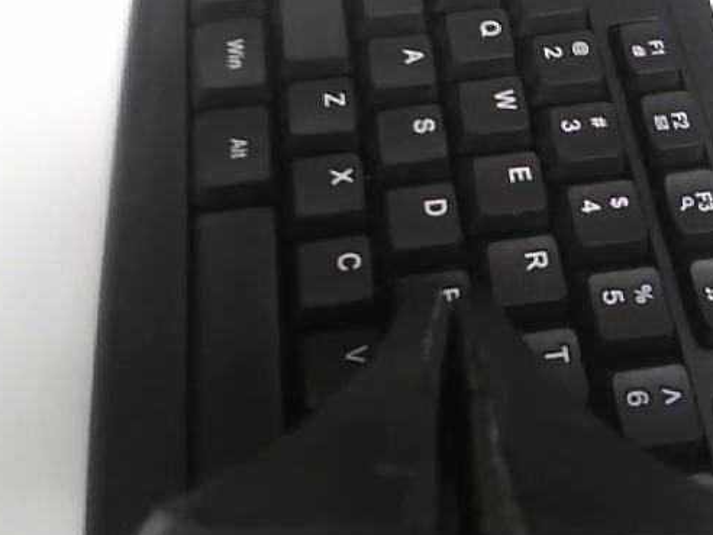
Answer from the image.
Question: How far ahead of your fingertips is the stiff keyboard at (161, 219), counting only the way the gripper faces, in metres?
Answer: About 0.038 metres

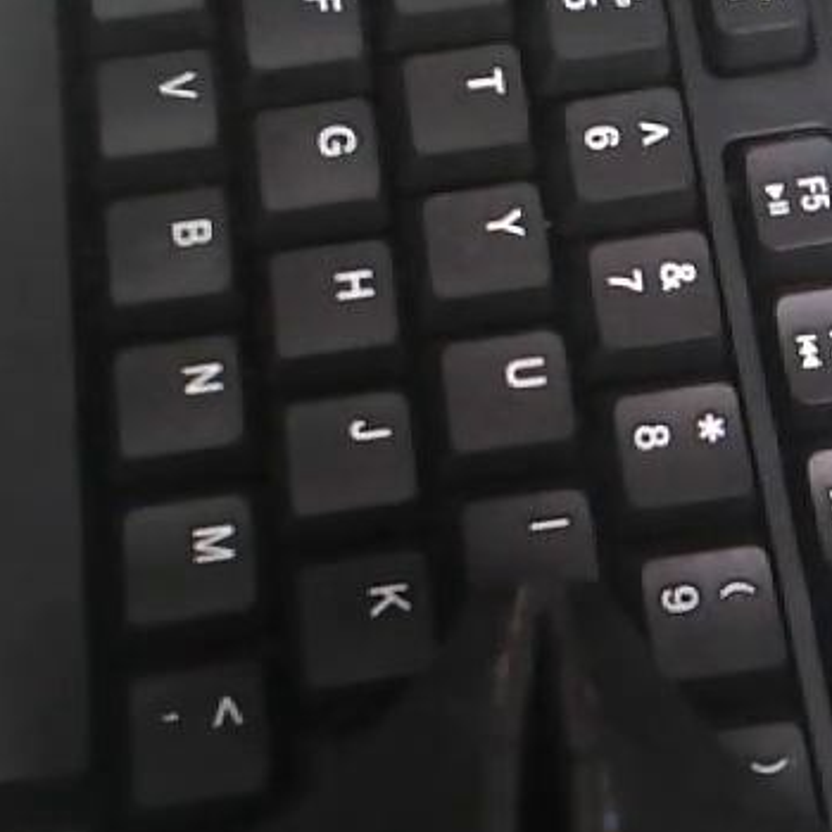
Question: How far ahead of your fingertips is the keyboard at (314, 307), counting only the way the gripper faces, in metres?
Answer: About 0.032 metres

